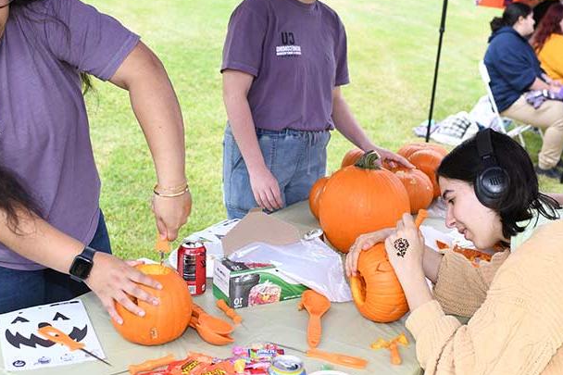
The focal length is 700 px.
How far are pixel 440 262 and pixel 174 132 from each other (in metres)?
0.93

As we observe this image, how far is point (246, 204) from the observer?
10.3 ft

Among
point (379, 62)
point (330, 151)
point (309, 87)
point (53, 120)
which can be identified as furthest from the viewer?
point (379, 62)

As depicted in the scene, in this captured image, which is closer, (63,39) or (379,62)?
(63,39)

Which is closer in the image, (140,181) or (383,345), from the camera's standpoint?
(383,345)

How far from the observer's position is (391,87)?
10.8 metres

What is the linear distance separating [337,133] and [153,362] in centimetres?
644

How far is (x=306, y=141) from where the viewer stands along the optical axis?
3131mm

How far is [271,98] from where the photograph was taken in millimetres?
3025

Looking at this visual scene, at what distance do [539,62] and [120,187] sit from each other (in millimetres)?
4385

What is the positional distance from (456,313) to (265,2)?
154 cm

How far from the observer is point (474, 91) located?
10.8m

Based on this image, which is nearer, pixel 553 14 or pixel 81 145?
pixel 81 145

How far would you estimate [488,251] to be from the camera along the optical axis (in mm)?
2084

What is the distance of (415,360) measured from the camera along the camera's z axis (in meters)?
1.85

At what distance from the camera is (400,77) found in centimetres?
1154

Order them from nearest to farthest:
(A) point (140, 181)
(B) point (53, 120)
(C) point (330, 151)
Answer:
1. (B) point (53, 120)
2. (A) point (140, 181)
3. (C) point (330, 151)

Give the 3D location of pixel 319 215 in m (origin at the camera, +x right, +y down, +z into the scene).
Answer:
(0.15, 0.11, 2.72)

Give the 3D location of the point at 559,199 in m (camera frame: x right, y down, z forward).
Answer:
(1.08, 0.05, 2.70)

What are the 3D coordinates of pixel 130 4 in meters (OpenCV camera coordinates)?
(-2.92, -3.54, 13.47)

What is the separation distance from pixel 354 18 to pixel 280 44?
13.5 m

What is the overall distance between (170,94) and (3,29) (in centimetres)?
47

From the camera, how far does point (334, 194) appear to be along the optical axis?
2.51 metres
